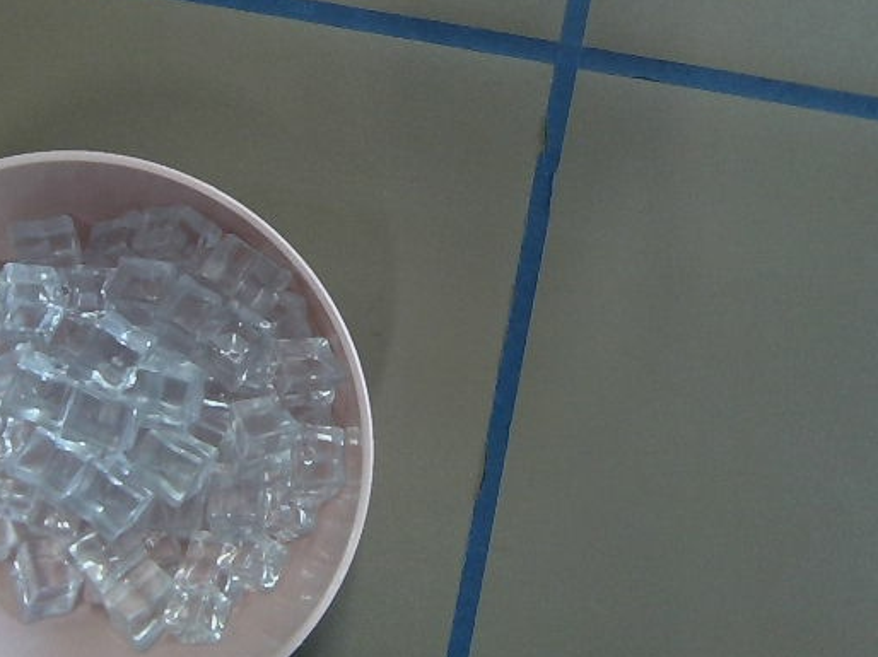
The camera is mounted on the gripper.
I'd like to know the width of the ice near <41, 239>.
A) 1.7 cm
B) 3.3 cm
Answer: A
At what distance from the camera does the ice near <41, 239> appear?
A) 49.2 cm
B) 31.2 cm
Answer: B
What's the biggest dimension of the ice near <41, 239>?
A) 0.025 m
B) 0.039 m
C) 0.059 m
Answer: A
